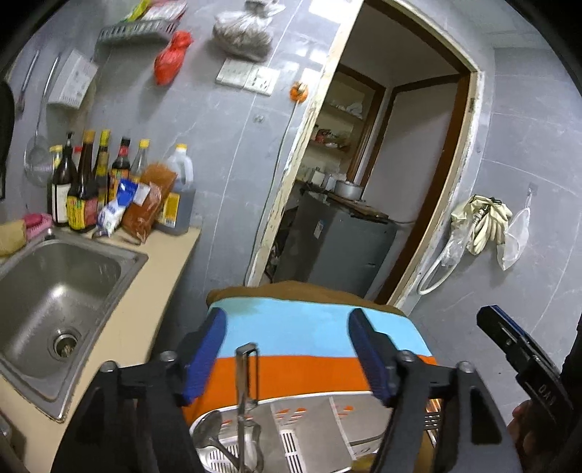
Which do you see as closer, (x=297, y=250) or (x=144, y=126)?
(x=144, y=126)

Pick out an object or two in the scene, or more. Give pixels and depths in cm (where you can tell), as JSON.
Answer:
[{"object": "steel sink", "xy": [55, 291]}, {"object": "beige counter", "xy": [138, 328], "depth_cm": 28.1}, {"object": "white perforated utensil holder", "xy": [309, 426], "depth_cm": 19.2}, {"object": "spoon", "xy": [208, 431]}, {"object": "doorway", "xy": [364, 181]}, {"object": "grey cabinet", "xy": [335, 243], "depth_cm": 120.6}]

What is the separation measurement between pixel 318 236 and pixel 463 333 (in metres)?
0.917

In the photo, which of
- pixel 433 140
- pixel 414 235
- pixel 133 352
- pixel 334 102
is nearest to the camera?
pixel 133 352

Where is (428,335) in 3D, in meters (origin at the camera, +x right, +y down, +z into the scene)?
(0.687, 0.397, 0.885)

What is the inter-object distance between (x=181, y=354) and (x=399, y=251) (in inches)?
54.87

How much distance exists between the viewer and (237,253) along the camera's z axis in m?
0.748

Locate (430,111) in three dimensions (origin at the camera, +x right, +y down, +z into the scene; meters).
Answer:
(0.983, -0.981, 1.070)

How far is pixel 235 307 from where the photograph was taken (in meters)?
0.409

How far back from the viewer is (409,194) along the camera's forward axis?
1.262 m

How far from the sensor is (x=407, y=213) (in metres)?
1.257

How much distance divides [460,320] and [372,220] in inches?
29.62

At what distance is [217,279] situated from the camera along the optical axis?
2.552ft

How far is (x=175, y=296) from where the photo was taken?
0.773 metres

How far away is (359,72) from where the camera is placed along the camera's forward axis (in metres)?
1.461

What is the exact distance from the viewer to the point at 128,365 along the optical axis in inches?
8.63

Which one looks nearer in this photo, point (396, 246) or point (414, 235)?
point (414, 235)

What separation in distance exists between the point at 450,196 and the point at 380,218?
526mm
